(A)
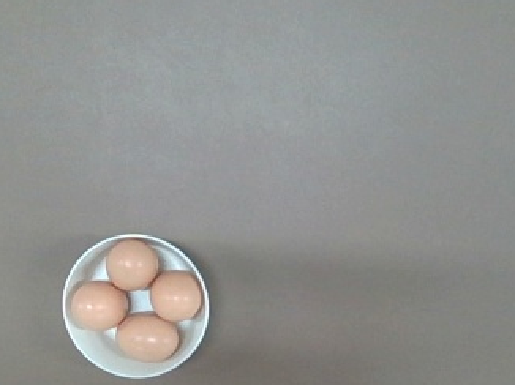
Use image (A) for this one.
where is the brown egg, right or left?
Left.
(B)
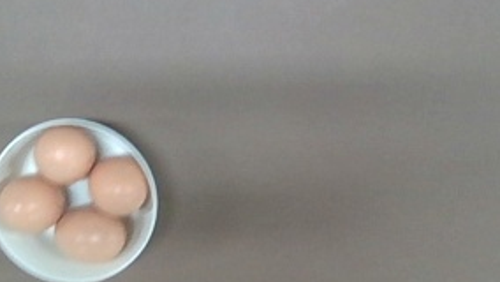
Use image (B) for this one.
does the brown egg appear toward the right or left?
Left.
